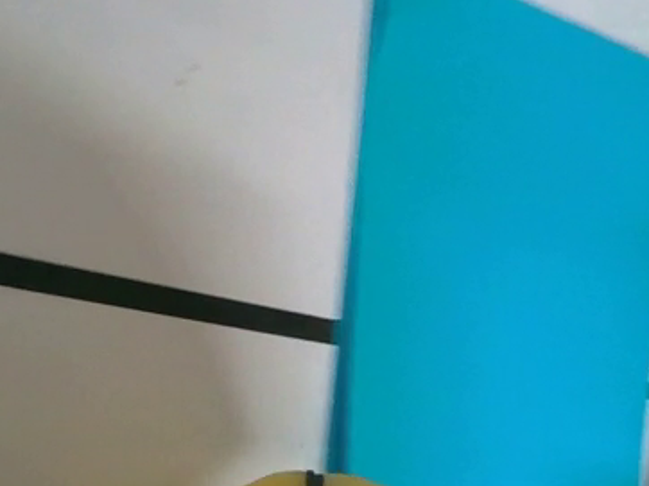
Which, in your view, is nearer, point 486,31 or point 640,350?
point 486,31

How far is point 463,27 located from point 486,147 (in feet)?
0.073

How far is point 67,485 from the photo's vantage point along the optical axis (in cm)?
8.8

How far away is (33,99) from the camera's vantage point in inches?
3.35

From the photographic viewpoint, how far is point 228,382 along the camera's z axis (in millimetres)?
102

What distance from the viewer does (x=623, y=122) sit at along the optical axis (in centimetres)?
16.2

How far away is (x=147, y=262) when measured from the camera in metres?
0.094

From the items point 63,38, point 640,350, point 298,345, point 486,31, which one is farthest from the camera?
point 640,350

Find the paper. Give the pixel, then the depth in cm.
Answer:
(506, 284), 13.8 cm

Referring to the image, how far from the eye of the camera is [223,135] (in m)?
0.101

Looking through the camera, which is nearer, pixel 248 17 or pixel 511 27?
pixel 248 17

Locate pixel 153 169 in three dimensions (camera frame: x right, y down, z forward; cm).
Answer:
(-2.3, -1.0, 9.5)

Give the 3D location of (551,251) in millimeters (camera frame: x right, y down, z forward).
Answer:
(47, 2, 147)

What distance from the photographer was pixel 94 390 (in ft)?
0.296

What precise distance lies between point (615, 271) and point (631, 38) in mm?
53

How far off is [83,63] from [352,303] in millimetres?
55

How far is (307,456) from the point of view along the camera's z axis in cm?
11.1
